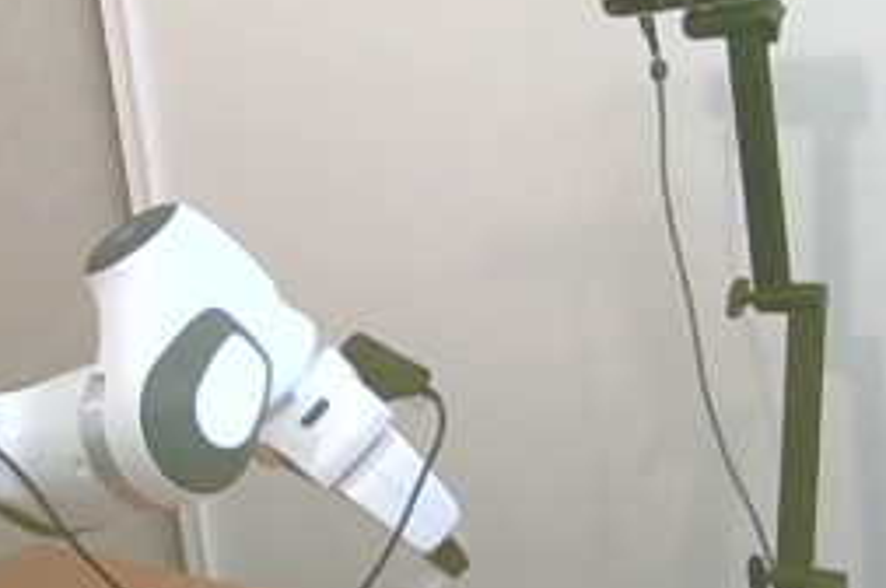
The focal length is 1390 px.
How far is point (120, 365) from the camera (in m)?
0.765
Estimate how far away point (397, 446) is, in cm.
82.1
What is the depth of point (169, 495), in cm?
77.1
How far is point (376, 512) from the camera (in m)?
0.822
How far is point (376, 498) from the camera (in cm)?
82.1
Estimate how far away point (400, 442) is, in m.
0.821
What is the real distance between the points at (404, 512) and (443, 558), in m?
0.140
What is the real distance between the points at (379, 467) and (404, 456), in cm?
1.6
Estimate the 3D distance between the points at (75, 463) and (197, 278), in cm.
12.7
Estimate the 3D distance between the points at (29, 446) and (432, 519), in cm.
24.4
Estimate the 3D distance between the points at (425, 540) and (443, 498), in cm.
2.8
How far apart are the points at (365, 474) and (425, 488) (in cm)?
3.8
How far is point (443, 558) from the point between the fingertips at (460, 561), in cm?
2.5
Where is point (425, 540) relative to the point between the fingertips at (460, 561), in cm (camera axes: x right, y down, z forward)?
-4.3, -3.0, -13.8
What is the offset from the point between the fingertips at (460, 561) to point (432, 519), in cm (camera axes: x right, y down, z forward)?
-3.9, -4.2, -14.0
